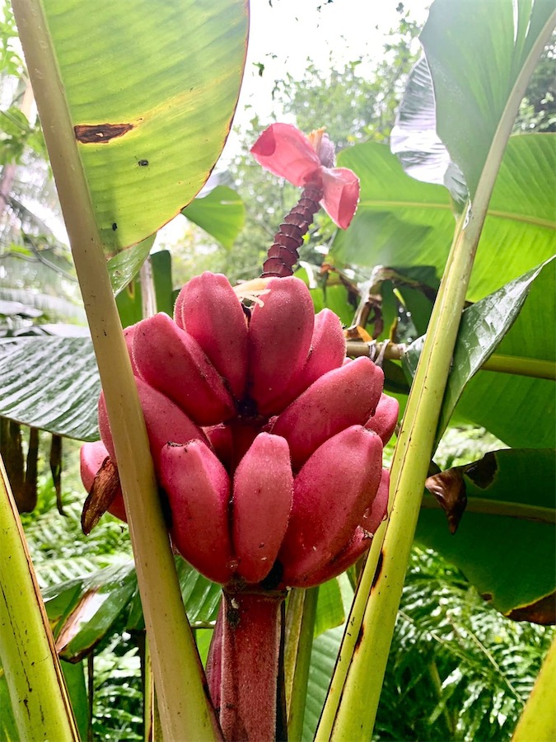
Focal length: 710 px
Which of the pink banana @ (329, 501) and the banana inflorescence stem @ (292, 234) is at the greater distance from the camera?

the banana inflorescence stem

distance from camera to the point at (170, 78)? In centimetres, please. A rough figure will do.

36 centimetres

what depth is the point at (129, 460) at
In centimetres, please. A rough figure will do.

31 centimetres

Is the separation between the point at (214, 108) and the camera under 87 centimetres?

yes

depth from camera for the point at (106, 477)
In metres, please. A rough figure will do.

0.34 metres

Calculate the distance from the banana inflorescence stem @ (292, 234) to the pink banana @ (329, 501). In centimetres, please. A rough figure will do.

16 centimetres

